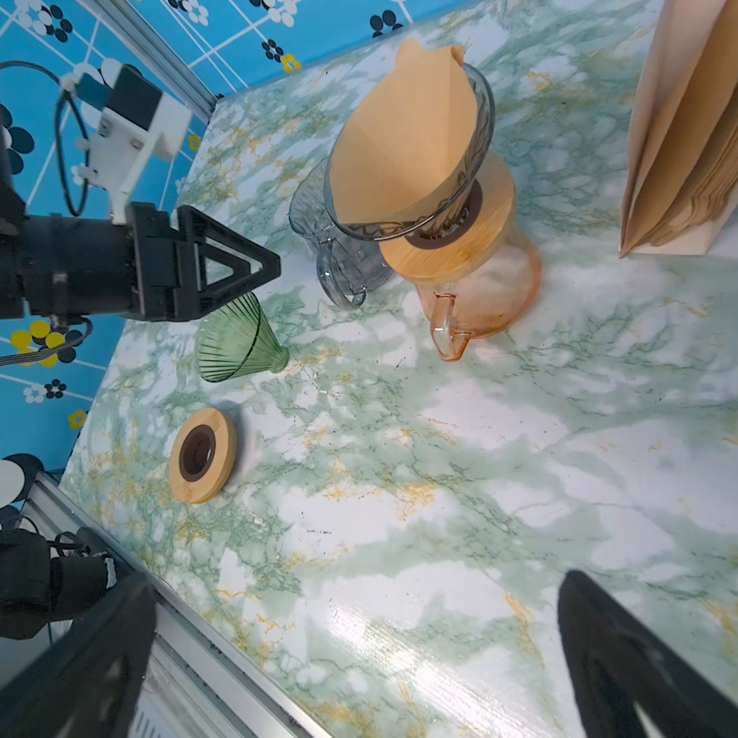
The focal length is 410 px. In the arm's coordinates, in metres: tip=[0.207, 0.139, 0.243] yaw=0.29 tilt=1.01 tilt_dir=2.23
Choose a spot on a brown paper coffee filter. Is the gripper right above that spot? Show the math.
Brown paper coffee filter: at (401, 147)
Where the gripper would land: (528, 575)
Offset right in the picture ≈ -0.012 m
Offset up in the picture ≈ 0.242 m
Picture right, in the arm's axes = (cos(yaw), sin(yaw)) = (cos(0.29), sin(0.29)) = (0.958, 0.286)
Picture up, in the arm's axes = (-sin(yaw), cos(yaw)) = (-0.286, 0.958)
Move = offset right × picture right + offset up × picture up = -0.012 × (0.958, 0.286) + 0.242 × (-0.286, 0.958) = (-0.081, 0.228) m
Goal = tip + move = (0.207, 0.139) + (-0.081, 0.228) = (0.126, 0.367) m
Length of the move = √((-0.081)² + 0.228²) = 0.242 m
Lined up (within 0.02 m)? 0.242 ≥ 0.02, so no
